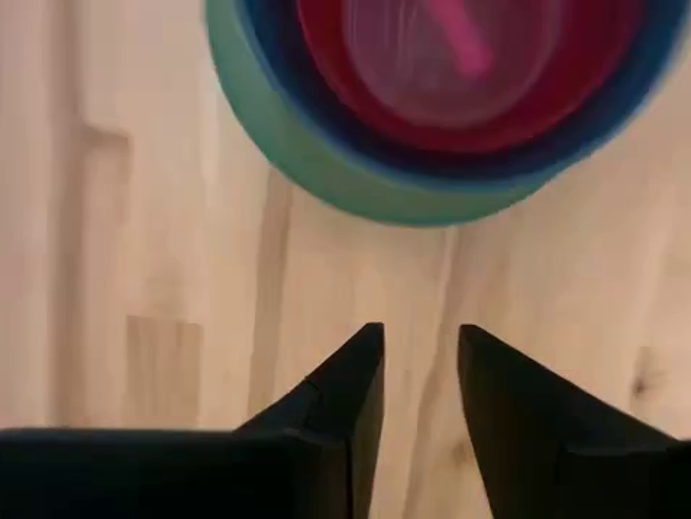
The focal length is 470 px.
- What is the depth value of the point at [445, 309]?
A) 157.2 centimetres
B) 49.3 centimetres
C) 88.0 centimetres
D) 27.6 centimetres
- D
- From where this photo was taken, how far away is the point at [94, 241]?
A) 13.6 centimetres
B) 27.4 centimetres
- B
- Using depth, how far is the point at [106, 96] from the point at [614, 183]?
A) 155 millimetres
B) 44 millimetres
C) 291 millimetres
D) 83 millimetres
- C
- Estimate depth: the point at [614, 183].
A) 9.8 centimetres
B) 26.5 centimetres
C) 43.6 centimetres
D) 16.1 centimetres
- B
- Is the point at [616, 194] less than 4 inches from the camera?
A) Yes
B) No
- B
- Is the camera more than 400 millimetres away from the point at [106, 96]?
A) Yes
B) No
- B
